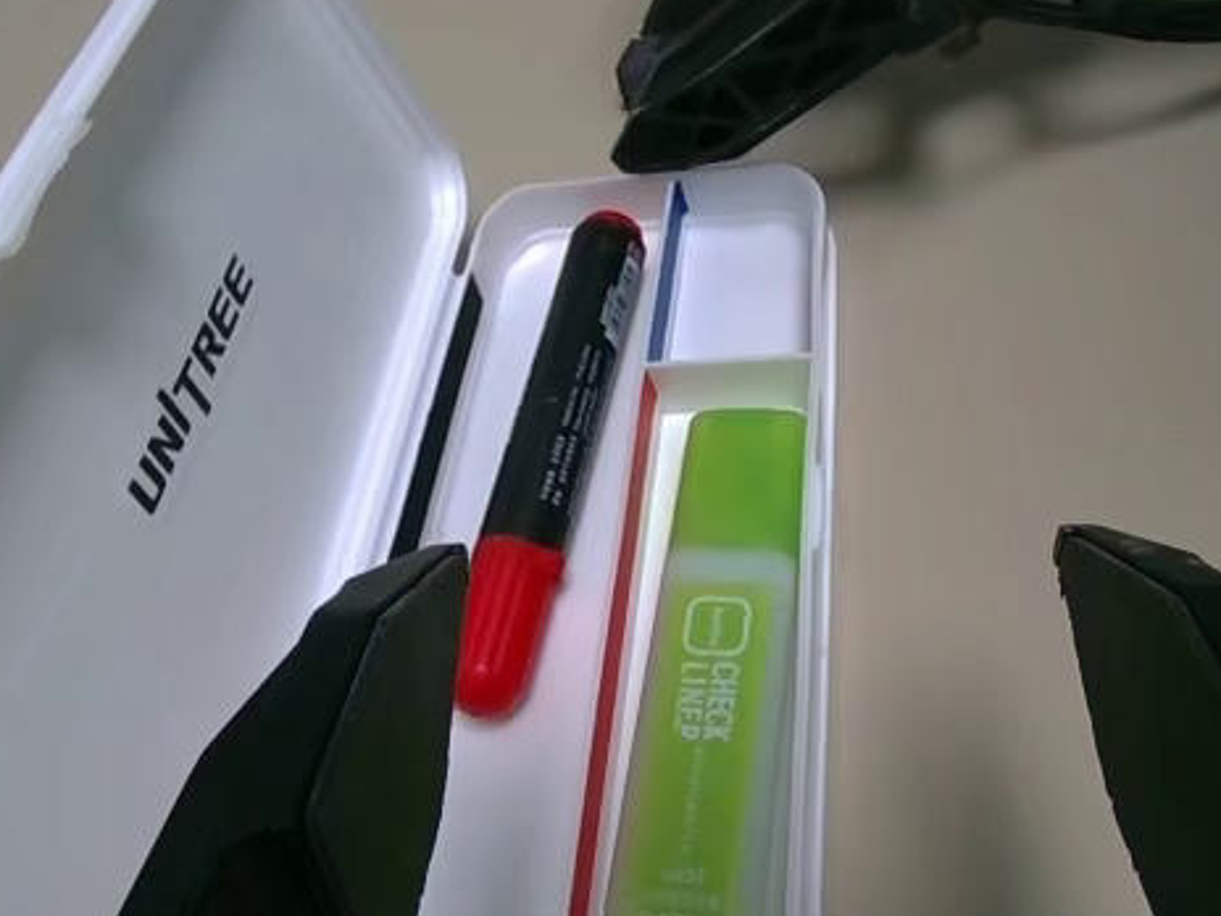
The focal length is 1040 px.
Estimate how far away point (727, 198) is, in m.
0.252
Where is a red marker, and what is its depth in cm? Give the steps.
Position in the image: (556, 427)
Endpoints: (507, 452), (585, 475)
Span in pixels = √((585 - 507)² + (475 - 452)²) = 81 px
Actual span ≈ 1.7 cm
Depth = focal length × actual span / span in pixels = 1040 × 1.7 / 81 = 21.8 cm
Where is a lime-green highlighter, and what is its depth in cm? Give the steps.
Position in the image: (701, 827)
Endpoints: (646, 690), (790, 697)
Span in pixels = √((790 - 646)² + (697 - 690)²) = 144 px
Actual span ≈ 2.5 cm
Depth = focal length × actual span / span in pixels = 1040 × 2.5 / 144 = 18.1 cm
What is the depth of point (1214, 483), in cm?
19.8
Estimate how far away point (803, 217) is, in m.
0.249
